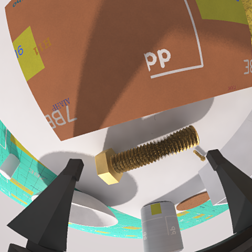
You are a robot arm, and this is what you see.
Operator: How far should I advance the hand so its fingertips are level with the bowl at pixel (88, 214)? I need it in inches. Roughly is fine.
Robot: 1
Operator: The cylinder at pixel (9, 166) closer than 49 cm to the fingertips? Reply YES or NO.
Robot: YES
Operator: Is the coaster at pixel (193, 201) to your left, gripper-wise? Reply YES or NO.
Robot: NO
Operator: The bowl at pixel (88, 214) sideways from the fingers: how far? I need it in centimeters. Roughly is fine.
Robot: 10 left
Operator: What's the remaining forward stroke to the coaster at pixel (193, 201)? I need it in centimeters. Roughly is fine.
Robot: 4
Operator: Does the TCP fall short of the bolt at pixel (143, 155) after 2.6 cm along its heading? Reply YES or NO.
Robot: NO
